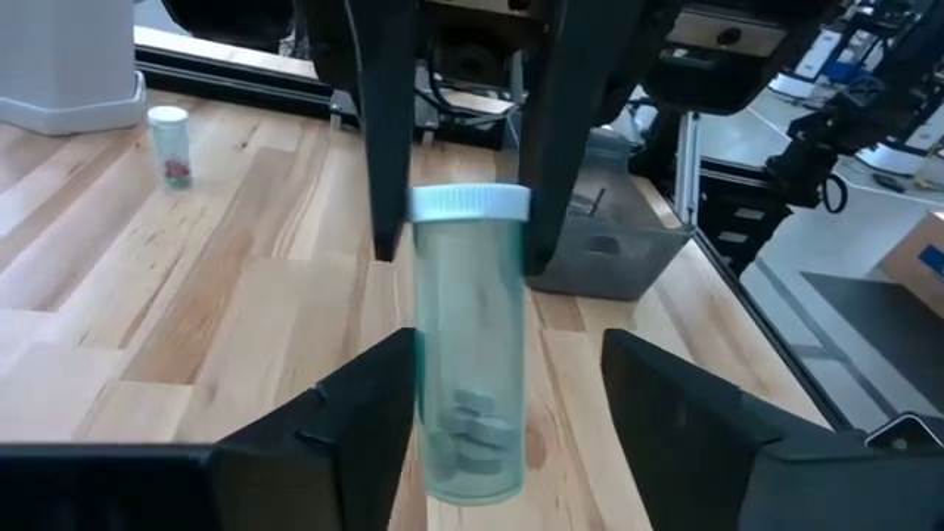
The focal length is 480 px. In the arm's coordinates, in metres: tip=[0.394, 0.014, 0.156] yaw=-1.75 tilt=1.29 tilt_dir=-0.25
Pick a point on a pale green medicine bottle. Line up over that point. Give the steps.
Pale green medicine bottle: at (466, 216)
Where the gripper would land: (519, 352)
Gap right in the picture ≈ -0.017 m
Gap up in the picture ≈ 0.010 m
Picture right, in the arm's axes = (cos(yaw), sin(yaw)) = (cos(-1.75), sin(-1.75)) = (-0.178, -0.984)
Picture up, in the arm's axes = (-sin(yaw), cos(yaw)) = (0.984, -0.178)
Move = gap right * picture right + gap up * picture up = -0.017 * (-0.178, -0.984) + 0.010 * (0.984, -0.178) = (0.013, 0.015) m
Goal = tip + move = (0.394, 0.014) + (0.013, 0.015) = (0.407, 0.029) m
Distance to move = sqrt(0.013^2 + 0.015^2) = 0.01985 m
Lined up before moving (within 0.02 m)? 0.01985 < 0.02, so yes
